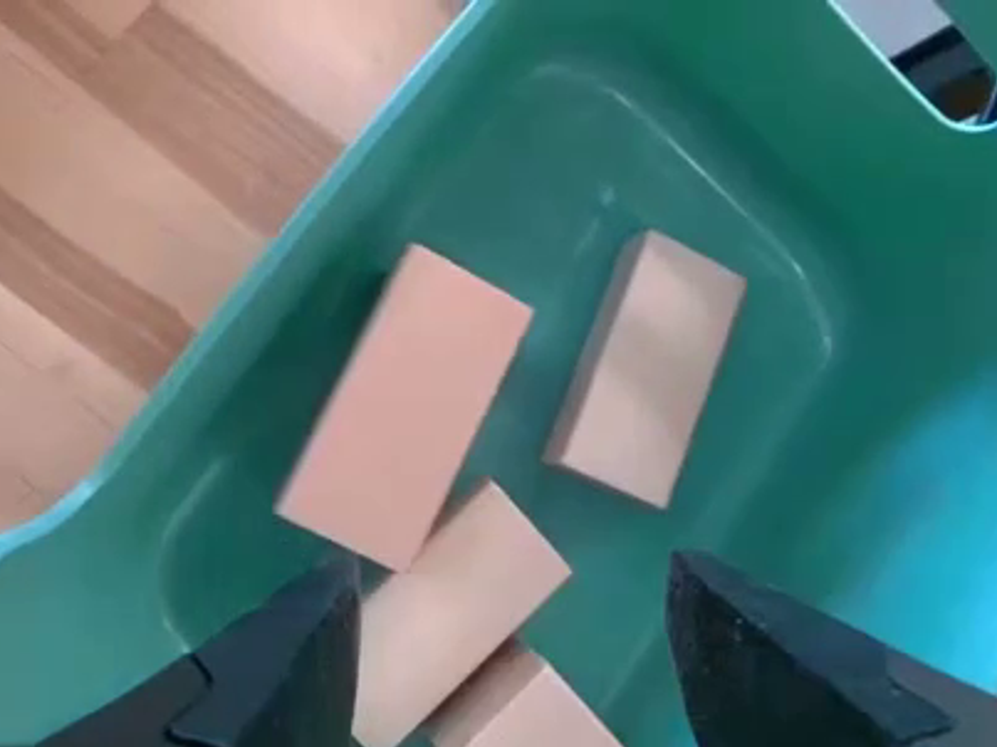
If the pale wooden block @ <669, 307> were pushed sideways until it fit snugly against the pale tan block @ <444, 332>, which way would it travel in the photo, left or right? Left
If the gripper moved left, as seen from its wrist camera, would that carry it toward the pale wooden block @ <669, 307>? No
